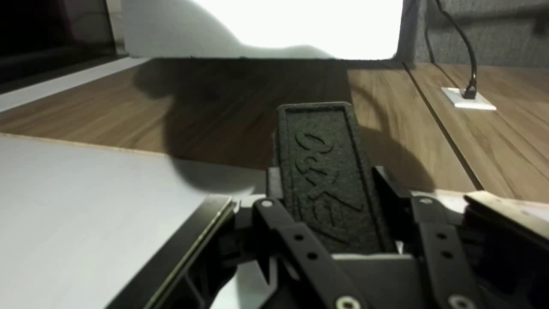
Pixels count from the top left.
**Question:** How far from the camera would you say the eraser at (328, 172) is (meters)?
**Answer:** 0.16 m.

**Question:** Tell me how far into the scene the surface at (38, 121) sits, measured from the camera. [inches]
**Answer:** 24 in.

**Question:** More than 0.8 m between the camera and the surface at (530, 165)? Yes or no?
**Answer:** No.

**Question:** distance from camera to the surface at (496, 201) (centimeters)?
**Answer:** 12 cm.

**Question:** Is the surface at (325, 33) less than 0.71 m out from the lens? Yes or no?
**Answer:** Yes.

